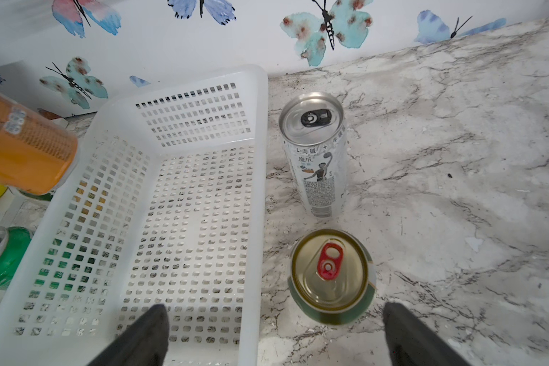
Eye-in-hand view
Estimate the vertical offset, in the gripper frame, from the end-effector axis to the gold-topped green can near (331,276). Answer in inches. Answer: It's 1.6 in down in the gripper's frame.
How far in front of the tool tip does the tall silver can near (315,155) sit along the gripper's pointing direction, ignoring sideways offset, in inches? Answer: About 4.7 in along the axis.
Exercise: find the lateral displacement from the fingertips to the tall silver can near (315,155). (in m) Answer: Just about 0.035 m right.
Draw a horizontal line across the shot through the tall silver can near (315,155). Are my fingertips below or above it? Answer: In the shot, the fingertips are below the tall silver can near (315,155).
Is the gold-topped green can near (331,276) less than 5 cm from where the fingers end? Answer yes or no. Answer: no
